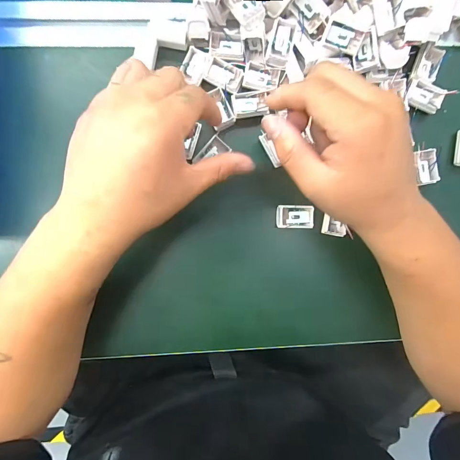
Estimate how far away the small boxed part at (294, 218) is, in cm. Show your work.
Opposite edges: (275, 216), (313, 217)
True size ~ 3.7 cm
Size in the image = sqrt((313 - 275)**2 + (217 - 216)**2) = 38 px
Focal length ~ 300 px
Distance from the camera = focal length * true size / size in the image = 300 * 3.7 / 38 = 29.2 cm
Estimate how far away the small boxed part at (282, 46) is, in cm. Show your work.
Opposite edges: (285, 19), (275, 67)
True size ~ 4.4 cm
Size in the image = sqrt((285 - 275)**2 + (67 - 19)**2) = 49 px
Distance from the camera = focal length * true size / size in the image = 300 * 4.4 / 49 = 26.9 cm
